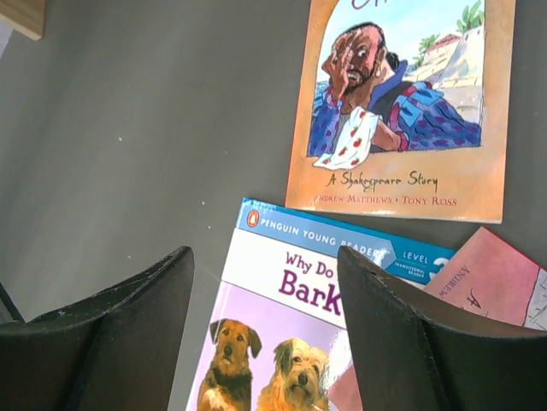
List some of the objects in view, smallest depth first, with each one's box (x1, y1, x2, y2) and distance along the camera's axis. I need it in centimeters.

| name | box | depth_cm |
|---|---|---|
| pink book | [424, 228, 547, 330] | 17.3 |
| orange Shakespeare book | [285, 0, 515, 223] | 20.1 |
| purple dog book | [185, 200, 454, 411] | 22.5 |

